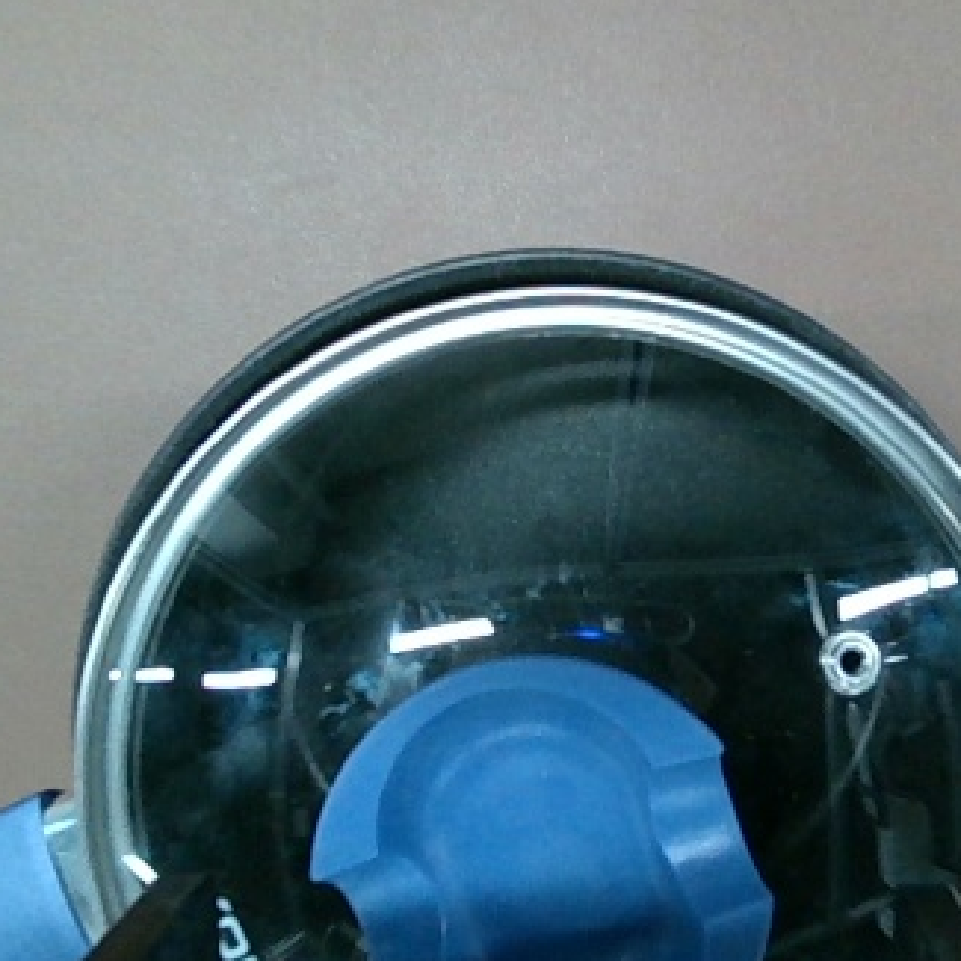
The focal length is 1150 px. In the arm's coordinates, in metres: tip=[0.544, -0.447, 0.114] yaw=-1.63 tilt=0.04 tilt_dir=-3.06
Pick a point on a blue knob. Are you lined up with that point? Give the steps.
Blue knob: pixel (527, 838)
Where the gripper would land: (561, 901)
Error right in the picture ~ -0.004 m
Error up in the picture ~ 0.012 m
Picture right, in the arm's axes = (cos(yaw), sin(yaw)) = (cos(-1.63), sin(-1.63)) = (-0.059, -0.998)
Picture up, in the arm's axes = (-sin(yaw), cos(yaw)) = (0.998, -0.059)
Move = error right * picture right + error up * picture up = -0.004 * (-0.059, -0.998) + 0.012 * (0.998, -0.059) = (0.012, 0.003) m
New position = tip + move = (0.544, -0.447) + (0.012, 0.003) = (0.556, -0.444) m
Distance to move = sqrt(0.012**2 + 0.003**2) = 0.012 m
Lined up (within 0.02 m)? 0.012 < 0.02, so yes
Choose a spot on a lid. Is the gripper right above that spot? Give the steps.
Lid: pixel (542, 536)
Where the gripper would land: (561, 901)
Error right in the picture ~ -0.004 m
Error up in the picture ~ 0.046 m
Picture right, in the arm's axes = (cos(yaw), sin(yaw)) = (cos(-1.63), sin(-1.63)) = (-0.059, -0.998)
Picture up, in the arm's axes = (-sin(yaw), cos(yaw)) = (0.998, -0.059)
Move = error right * picture right + error up * picture up = -0.004 * (-0.059, -0.998) + 0.046 * (0.998, -0.059) = (0.046, 0.001) m
New position = tip + move = (0.544, -0.447) + (0.046, 0.001) = (0.590, -0.446) m
Distance to move = sqrt(0.046**2 + 0.001**2) = 0.046 m
Lined up (within 0.02 m)? 0.046 >= 0.02, so no
